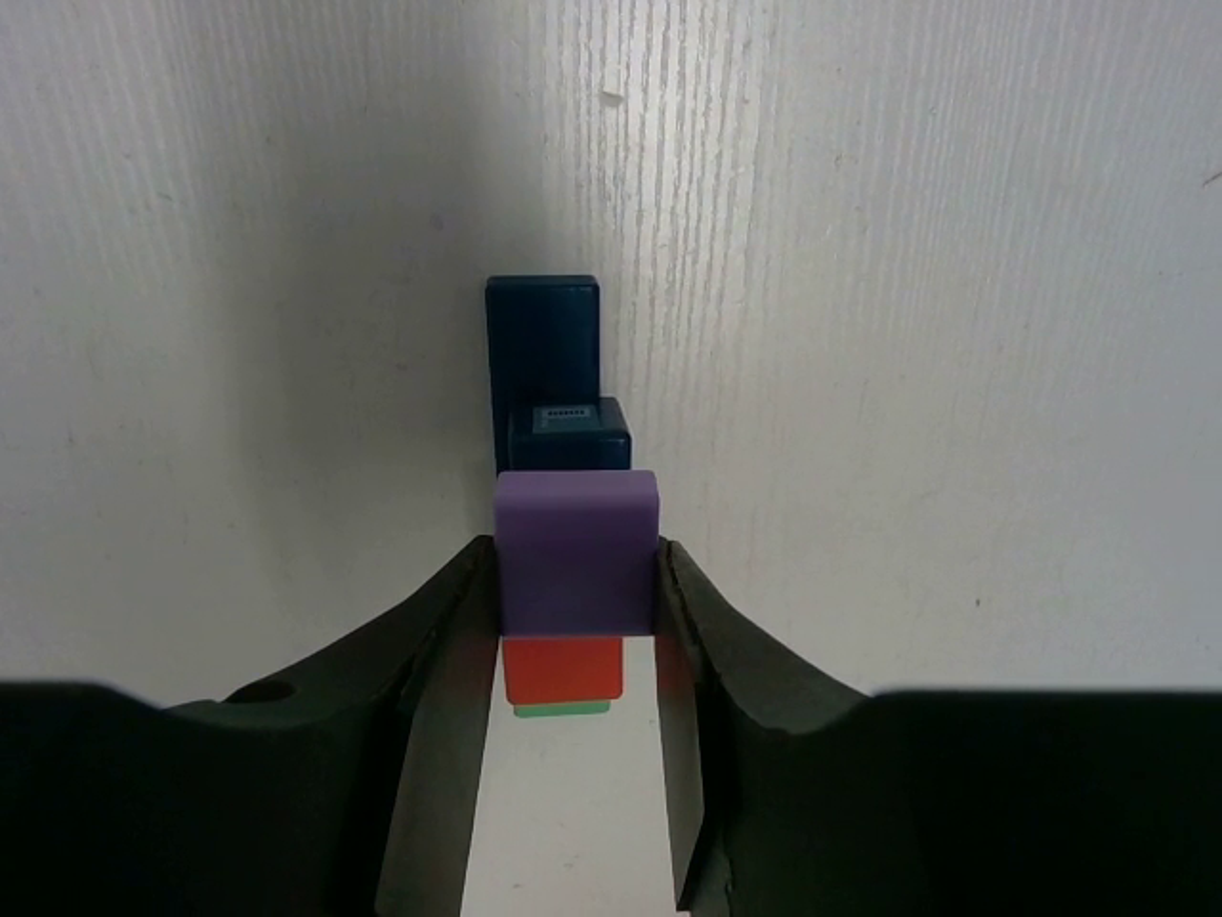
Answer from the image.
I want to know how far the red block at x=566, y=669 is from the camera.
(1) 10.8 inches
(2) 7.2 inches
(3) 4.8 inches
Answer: 2
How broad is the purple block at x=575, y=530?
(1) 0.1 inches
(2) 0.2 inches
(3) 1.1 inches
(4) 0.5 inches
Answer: 3
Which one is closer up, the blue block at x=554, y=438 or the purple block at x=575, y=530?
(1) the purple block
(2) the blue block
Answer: 1
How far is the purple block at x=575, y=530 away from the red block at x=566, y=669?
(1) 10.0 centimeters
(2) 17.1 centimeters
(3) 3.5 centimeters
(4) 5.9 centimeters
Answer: 4
